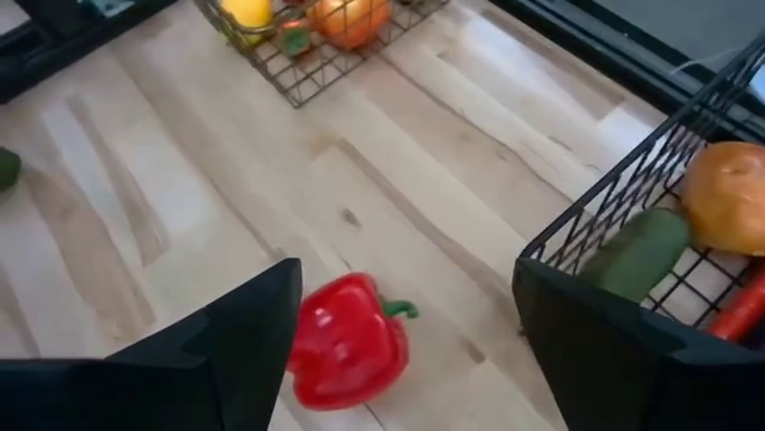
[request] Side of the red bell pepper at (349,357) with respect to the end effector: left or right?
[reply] Left
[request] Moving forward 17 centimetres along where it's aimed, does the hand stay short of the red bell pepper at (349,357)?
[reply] Nope
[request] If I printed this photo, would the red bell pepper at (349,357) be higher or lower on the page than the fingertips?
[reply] Lower
